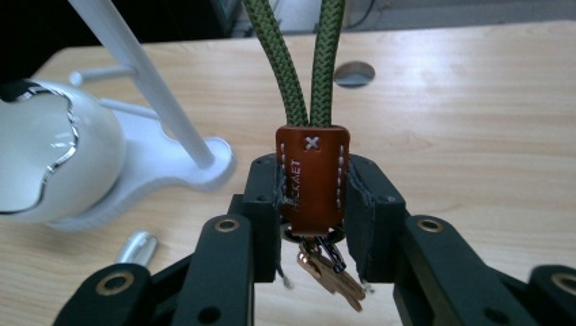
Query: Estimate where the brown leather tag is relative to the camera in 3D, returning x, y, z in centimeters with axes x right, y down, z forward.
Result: (0.7, -0.4, 8.6)
